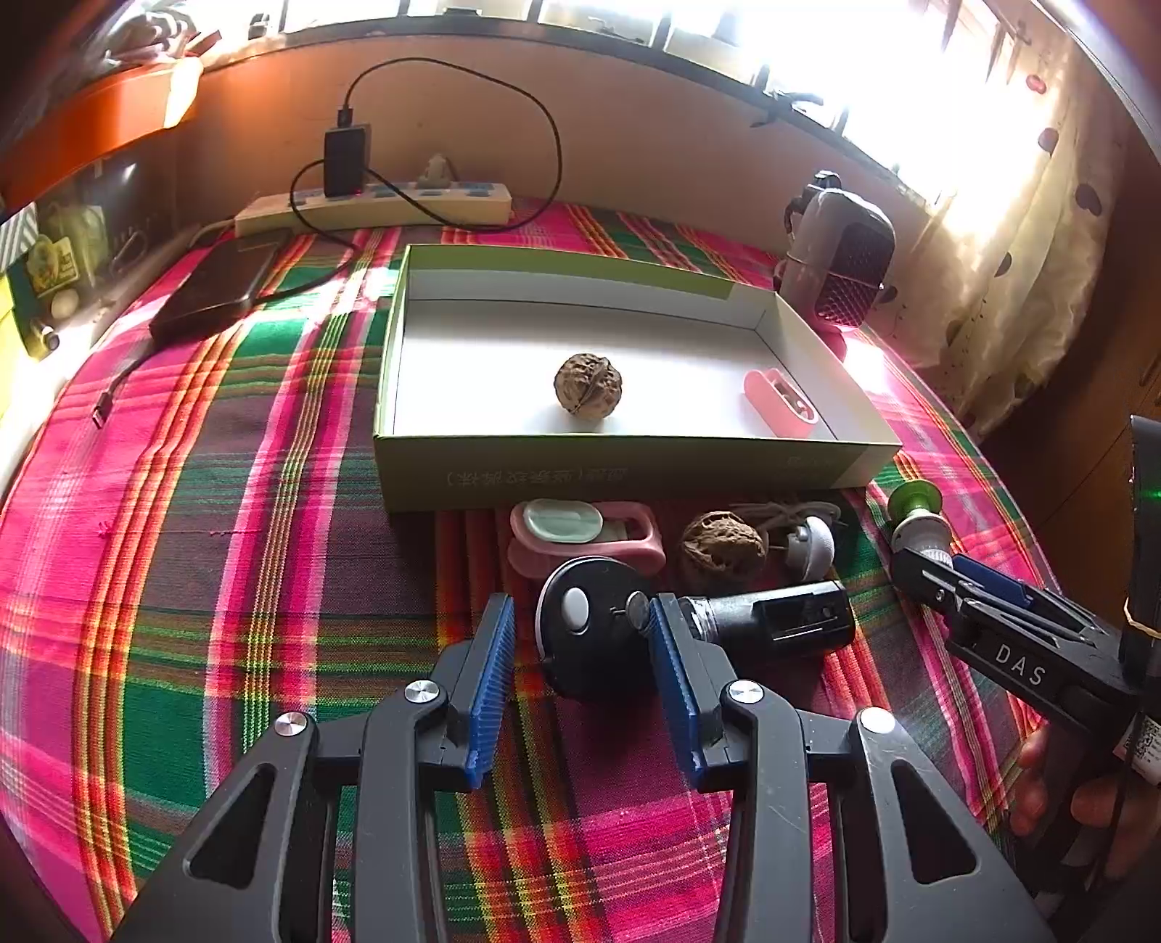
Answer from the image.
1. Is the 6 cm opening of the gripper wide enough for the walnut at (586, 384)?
Yes.
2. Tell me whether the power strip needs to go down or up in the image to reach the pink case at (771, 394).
down
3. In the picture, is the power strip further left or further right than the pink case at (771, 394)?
left
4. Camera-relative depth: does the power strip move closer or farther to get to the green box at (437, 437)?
closer
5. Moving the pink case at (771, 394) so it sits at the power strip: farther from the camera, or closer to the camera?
farther
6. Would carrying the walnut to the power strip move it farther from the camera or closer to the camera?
farther
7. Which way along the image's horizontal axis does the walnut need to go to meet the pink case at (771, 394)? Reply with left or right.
right
